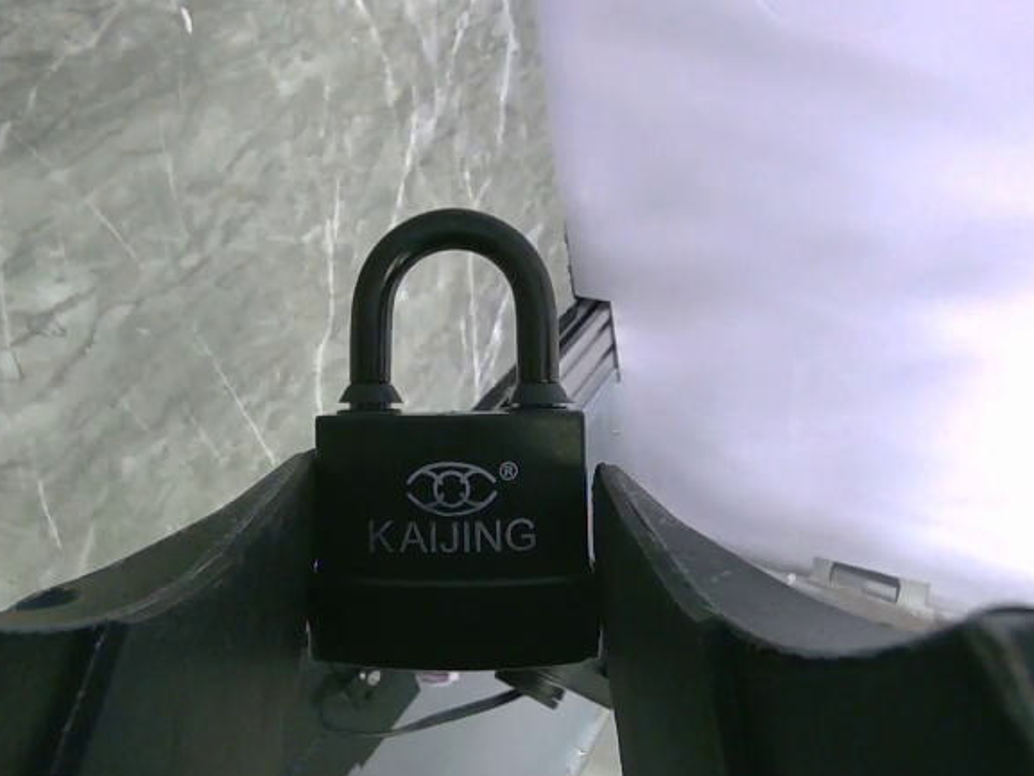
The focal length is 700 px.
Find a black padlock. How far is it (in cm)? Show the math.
Pixel: (452, 525)
Opposite edges: (453, 210), (453, 669)
Span in the image = 669 - 210 = 459 px
True span ≈ 8.7 cm
Depth = focal length * true span / span in the image = 700 * 8.7 / 459 = 13.3 cm
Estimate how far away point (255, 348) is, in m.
0.339
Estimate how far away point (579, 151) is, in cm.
55.3
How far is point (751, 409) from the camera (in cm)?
63.2
